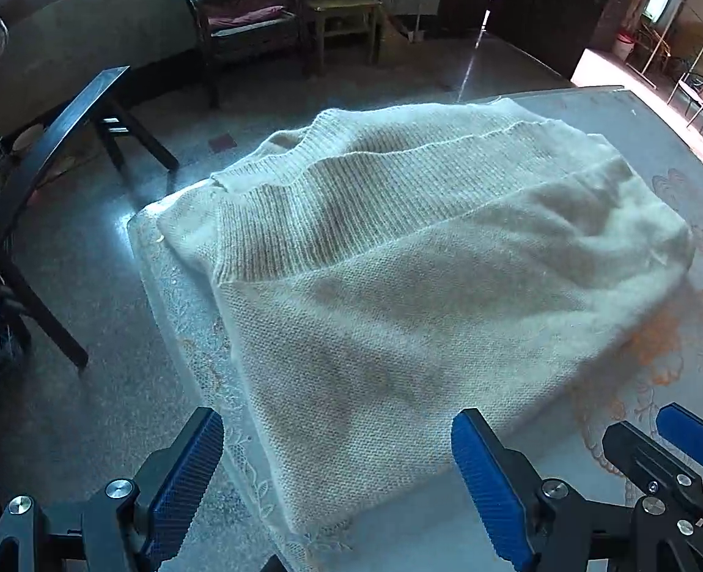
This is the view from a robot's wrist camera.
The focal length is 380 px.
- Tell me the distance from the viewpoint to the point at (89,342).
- 97.8 centimeters.
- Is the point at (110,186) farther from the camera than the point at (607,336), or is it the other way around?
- The point at (110,186).
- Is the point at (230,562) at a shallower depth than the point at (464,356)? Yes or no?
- No.
